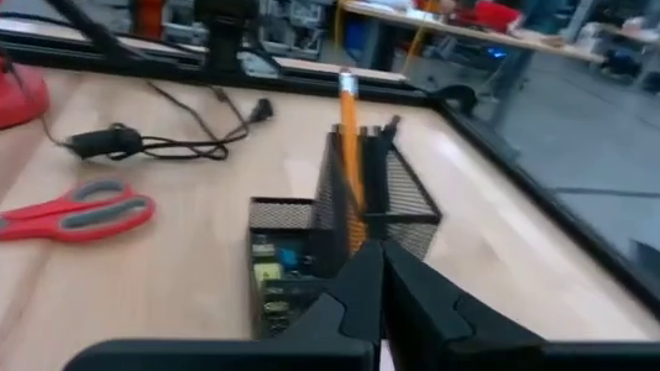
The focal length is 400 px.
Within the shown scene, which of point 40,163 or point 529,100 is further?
point 529,100

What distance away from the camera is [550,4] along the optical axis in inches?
106.93

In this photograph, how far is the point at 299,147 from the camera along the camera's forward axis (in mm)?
486

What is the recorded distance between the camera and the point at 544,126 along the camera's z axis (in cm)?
351.3

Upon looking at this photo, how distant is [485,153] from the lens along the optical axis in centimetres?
57.4

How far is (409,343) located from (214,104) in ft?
1.672

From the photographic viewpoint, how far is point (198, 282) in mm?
286

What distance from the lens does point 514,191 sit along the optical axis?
50.4 centimetres

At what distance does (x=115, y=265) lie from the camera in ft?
0.932

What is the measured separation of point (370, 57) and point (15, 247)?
248.2 centimetres

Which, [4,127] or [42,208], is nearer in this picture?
[42,208]

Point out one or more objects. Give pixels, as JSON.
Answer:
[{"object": "orange pencil", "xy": [349, 131]}]

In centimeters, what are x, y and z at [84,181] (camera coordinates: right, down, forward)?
(-21.4, -0.4, 35.3)

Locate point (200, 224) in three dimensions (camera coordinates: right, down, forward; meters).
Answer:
(-0.108, 0.033, 0.338)

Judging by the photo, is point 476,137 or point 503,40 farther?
point 503,40

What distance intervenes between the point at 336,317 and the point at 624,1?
18.329 ft

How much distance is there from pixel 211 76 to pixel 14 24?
0.996 feet

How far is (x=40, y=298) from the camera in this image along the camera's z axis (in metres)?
0.250
